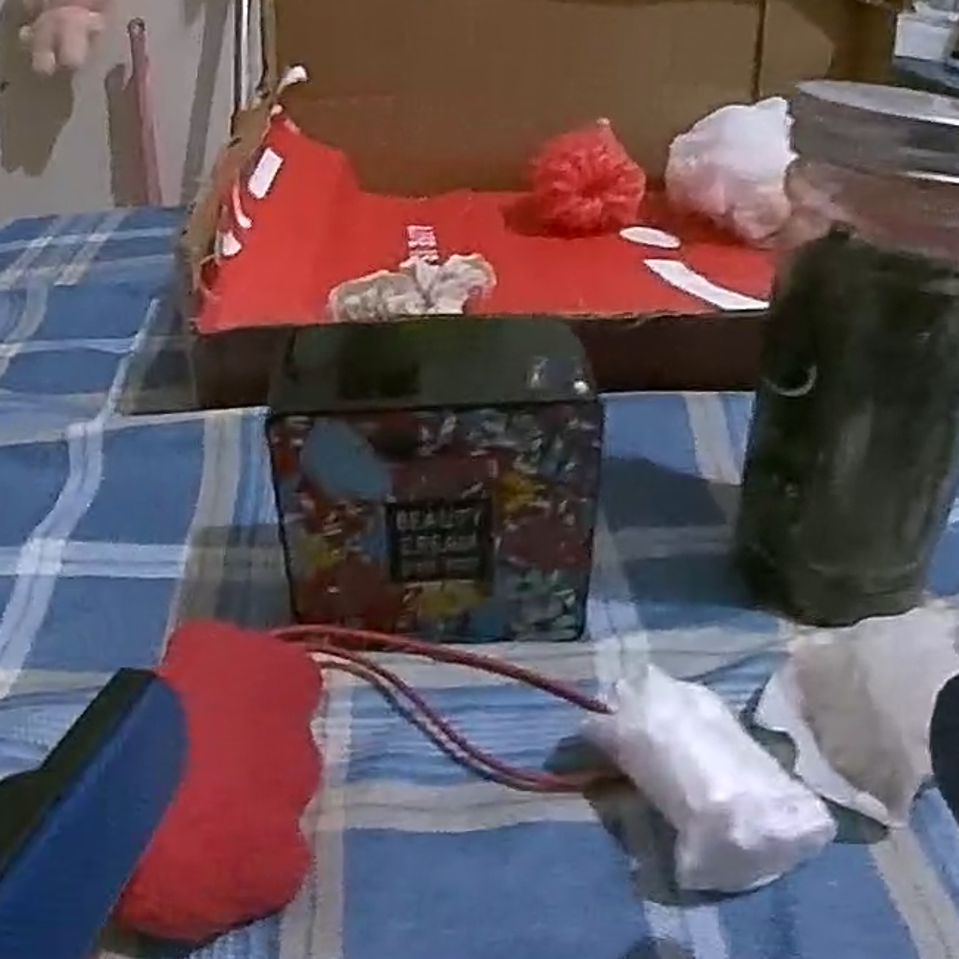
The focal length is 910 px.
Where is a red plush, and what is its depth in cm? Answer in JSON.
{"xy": [239, 781], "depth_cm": 13.8}
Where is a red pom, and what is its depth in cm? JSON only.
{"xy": [585, 184], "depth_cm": 44.1}
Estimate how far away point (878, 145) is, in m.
0.168
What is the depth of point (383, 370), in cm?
18.7
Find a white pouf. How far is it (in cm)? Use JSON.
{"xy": [740, 162], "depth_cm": 44.9}
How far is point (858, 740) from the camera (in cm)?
17.1
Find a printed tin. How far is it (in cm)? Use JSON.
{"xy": [438, 501], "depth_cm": 18.7}
